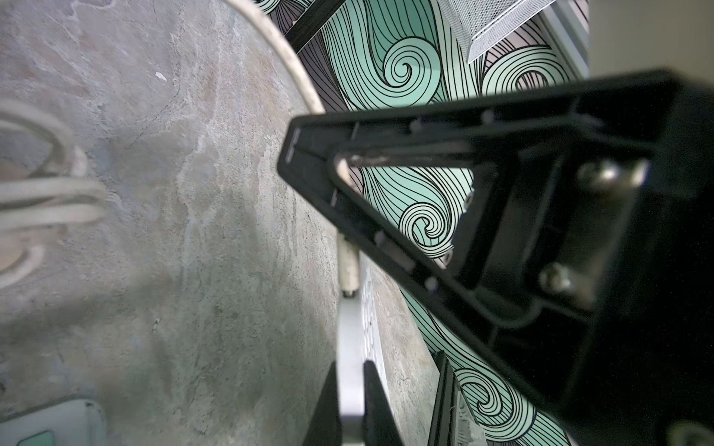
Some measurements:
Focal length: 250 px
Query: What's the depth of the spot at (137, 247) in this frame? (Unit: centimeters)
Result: About 15.4 centimeters.
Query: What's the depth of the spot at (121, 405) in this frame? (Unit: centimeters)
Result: About 11.9 centimeters.
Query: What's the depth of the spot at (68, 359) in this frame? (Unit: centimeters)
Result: About 11.2 centimeters.
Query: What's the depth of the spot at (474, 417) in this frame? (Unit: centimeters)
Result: About 51.0 centimeters.
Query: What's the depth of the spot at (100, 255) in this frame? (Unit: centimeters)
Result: About 13.8 centimeters.
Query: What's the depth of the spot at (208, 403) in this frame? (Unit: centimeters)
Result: About 14.8 centimeters.
